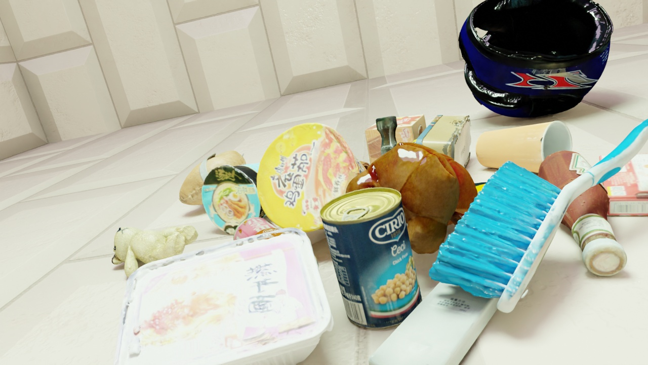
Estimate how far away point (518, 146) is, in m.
0.677
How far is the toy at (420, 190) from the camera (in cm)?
53.8
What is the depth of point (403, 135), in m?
0.872
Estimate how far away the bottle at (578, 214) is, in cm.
50.2
